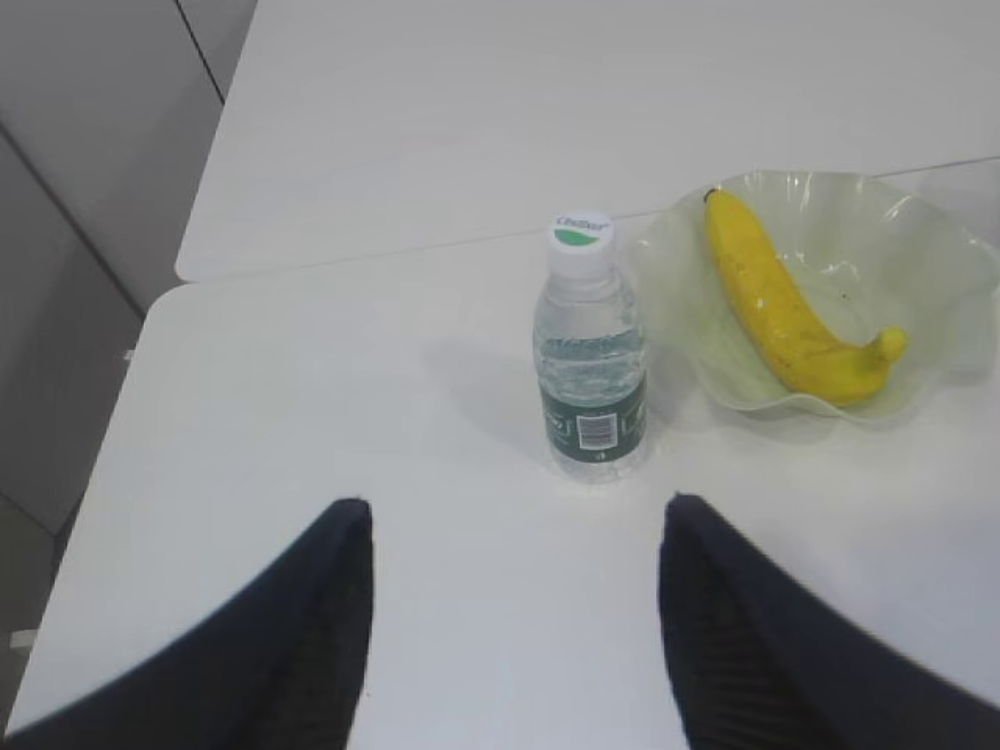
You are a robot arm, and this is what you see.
1. In a largest-first ranking, would it be wrong to place the white cap seen at (582,235) ahead of the bottle seen at (588,332)?
yes
2. To drag a cursor across this photo from the banana to the bottle seen at (588,332), which way would you move the mouse, right or left?
left
3. Told to pick the object farther left in the photo, which should the robot choose: the white cap seen at (582,235) or the banana?
the white cap
